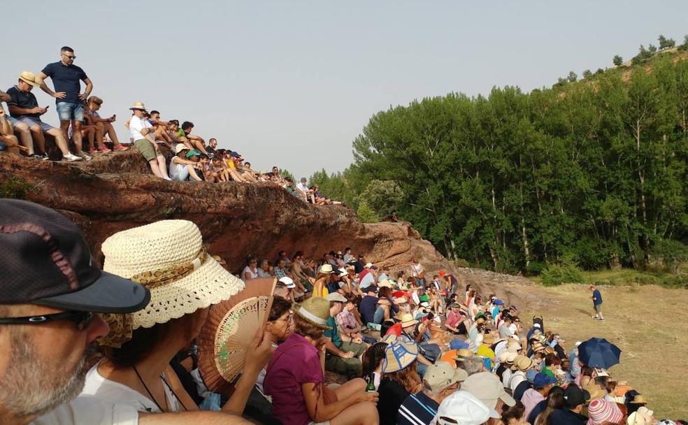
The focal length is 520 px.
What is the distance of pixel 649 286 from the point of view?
28719 millimetres

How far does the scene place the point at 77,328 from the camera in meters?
1.19

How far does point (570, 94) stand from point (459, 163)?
9.48 meters

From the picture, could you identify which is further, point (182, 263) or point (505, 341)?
point (505, 341)

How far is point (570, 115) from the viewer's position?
36812mm

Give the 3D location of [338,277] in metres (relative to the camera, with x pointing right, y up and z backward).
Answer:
(-0.16, -1.71, -13.90)

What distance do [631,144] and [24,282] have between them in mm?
38813

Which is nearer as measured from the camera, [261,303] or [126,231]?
[126,231]

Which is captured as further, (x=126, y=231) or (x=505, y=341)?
(x=505, y=341)

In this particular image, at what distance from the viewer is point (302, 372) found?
12.9ft

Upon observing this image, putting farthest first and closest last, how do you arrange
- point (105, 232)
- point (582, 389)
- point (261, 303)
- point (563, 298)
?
point (563, 298) → point (105, 232) → point (582, 389) → point (261, 303)

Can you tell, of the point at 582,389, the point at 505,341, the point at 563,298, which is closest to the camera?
the point at 582,389

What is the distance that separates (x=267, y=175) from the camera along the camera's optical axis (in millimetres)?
19047

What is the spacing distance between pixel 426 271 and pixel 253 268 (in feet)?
46.4

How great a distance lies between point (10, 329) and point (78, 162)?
30.9ft

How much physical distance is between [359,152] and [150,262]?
44.6 m

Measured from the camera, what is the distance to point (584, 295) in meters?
27.1

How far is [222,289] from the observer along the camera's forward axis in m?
2.20

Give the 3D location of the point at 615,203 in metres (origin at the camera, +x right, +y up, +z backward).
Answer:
(18.04, 0.58, -34.81)

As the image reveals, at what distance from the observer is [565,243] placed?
3722 centimetres

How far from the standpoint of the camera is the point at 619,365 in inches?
581

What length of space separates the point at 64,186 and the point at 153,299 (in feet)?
19.7

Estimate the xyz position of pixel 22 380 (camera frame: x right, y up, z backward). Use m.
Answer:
(-0.68, -0.35, -1.10)
